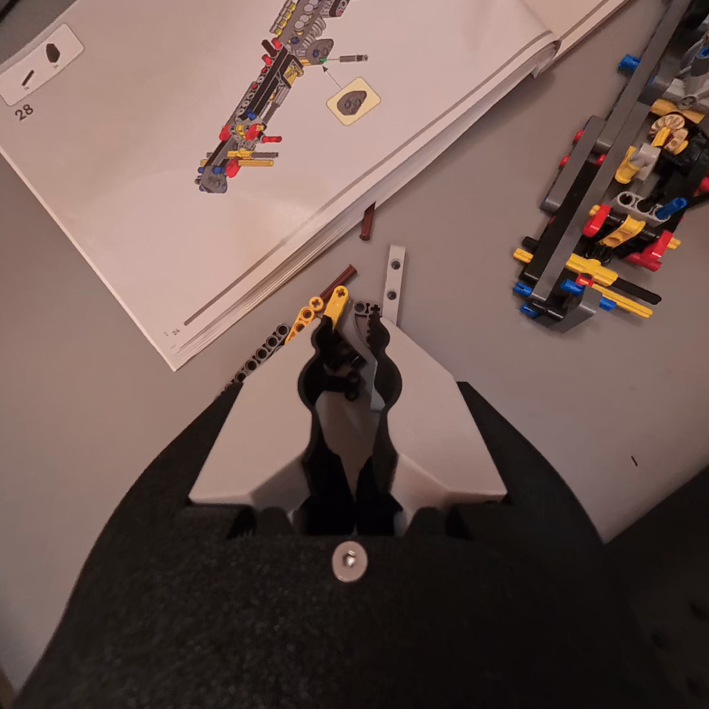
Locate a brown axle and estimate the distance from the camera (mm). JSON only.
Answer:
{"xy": [339, 280], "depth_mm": 157}

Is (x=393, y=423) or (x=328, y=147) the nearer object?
(x=393, y=423)

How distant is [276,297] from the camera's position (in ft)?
0.530

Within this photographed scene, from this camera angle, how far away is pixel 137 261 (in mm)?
162

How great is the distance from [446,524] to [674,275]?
193mm

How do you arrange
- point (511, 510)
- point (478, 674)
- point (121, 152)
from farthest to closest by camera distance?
1. point (121, 152)
2. point (511, 510)
3. point (478, 674)

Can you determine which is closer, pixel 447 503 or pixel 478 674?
pixel 478 674

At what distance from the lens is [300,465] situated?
0.070 m

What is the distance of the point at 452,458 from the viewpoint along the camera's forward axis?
72 mm

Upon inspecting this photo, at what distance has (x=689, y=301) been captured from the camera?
15.7cm

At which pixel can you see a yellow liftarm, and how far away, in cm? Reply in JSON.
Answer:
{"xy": [336, 303], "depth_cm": 15.2}

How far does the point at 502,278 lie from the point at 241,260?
0.460 ft

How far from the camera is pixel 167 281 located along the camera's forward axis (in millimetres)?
161

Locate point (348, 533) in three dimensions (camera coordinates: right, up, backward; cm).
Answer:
(-0.3, -9.1, -15.2)

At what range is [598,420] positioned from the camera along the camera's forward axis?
0.508 feet

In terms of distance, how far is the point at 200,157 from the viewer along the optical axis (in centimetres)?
16.2

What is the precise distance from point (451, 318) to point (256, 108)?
0.510 feet

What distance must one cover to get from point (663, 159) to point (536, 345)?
0.115 m

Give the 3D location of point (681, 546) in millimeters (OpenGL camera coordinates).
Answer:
(149, -87, -135)

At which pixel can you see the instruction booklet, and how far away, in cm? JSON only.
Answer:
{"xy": [215, 215], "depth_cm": 16.1}
